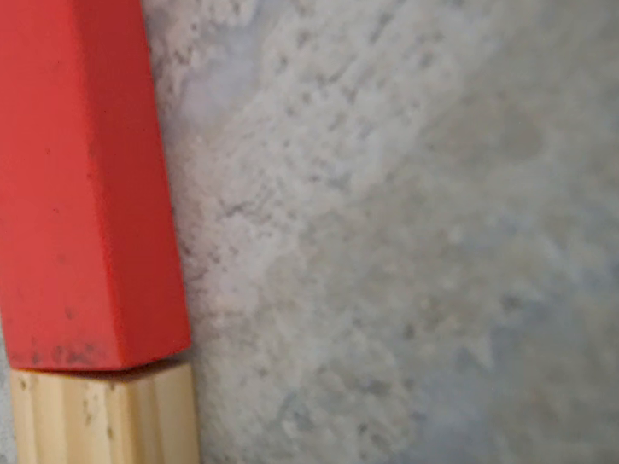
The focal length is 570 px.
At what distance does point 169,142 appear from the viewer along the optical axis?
0.276 feet

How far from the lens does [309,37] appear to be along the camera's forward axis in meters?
0.074

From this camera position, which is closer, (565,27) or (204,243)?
(565,27)

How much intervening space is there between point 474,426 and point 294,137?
37 mm

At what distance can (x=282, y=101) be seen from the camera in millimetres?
76

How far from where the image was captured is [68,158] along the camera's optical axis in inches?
2.93

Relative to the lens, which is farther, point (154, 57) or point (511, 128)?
point (154, 57)

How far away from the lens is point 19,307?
82 millimetres

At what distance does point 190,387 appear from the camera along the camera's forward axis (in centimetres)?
8.1

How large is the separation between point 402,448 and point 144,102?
54 millimetres

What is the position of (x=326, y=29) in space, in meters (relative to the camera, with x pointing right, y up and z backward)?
(0.001, 0.022, -0.073)

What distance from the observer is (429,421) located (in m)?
0.069

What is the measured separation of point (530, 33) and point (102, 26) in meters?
0.051

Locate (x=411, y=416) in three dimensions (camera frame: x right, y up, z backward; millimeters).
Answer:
(11, -20, -70)

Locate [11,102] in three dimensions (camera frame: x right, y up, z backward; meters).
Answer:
(-0.045, 0.019, -0.080)

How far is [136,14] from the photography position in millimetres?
81

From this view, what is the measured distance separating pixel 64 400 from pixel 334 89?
55 millimetres

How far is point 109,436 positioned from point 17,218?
3.4cm

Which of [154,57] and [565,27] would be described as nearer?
[565,27]

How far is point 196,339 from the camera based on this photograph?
0.084 m
